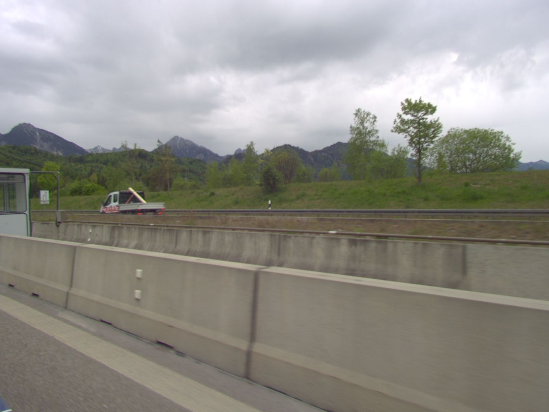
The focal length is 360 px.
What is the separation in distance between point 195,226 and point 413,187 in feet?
75.3

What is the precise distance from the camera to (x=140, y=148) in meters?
50.1

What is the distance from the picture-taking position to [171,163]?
54882mm

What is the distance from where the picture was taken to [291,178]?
4092 centimetres

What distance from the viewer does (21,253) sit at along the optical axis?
6390 mm

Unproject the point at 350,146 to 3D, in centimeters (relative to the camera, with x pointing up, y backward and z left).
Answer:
(655, -4119, -857)

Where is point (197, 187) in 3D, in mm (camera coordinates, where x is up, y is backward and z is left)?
(2612, -50788, 10927)

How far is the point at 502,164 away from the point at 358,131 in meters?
13.8

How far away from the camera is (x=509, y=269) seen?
17.2ft

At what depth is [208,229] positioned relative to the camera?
31.2ft

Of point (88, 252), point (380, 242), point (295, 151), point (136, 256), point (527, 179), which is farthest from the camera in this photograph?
point (295, 151)

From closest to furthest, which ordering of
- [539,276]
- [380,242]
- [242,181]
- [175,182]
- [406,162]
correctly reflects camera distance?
[539,276] < [380,242] < [406,162] < [242,181] < [175,182]

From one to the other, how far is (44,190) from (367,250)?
62009 millimetres

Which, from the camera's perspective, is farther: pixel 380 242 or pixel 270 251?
pixel 270 251

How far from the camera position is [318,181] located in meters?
41.9

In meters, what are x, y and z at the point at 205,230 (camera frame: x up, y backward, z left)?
(-0.60, -9.05, 1.75)

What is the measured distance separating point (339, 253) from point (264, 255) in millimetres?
1784

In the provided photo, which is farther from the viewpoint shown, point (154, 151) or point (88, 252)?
point (154, 151)

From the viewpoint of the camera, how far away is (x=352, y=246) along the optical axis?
667cm

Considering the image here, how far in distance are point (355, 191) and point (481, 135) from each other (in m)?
15.1

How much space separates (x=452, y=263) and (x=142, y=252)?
8118 mm

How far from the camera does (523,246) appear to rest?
514cm

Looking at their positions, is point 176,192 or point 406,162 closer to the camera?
point 406,162
